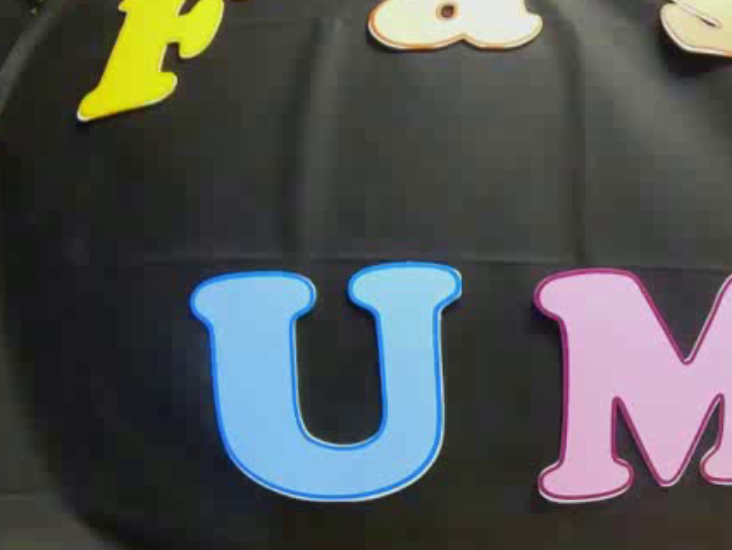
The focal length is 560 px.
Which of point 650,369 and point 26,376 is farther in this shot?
point 26,376

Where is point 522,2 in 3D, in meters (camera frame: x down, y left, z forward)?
(-0.474, -0.203, 0.717)

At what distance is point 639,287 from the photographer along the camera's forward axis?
602mm

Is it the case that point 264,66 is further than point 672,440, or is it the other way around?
point 264,66

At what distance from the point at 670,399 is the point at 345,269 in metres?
0.44

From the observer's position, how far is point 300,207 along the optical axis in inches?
28.18

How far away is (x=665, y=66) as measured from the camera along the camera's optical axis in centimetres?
65.0

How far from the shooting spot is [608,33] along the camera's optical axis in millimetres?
681

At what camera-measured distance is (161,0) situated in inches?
34.61

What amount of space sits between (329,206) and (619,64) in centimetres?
45.5

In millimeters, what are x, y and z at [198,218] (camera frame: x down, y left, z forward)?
(-93, 236, 749)

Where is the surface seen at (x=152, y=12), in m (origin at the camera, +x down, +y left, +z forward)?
(-0.556, 0.429, 0.874)

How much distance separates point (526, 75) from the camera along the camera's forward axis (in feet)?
2.28

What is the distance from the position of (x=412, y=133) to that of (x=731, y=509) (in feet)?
2.30

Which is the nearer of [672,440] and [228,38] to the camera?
[672,440]

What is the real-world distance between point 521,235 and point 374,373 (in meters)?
0.26

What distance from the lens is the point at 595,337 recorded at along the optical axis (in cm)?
60.1

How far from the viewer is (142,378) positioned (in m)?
0.72

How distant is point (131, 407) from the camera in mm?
722

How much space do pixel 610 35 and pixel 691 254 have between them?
388mm

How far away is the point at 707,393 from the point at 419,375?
0.35 meters
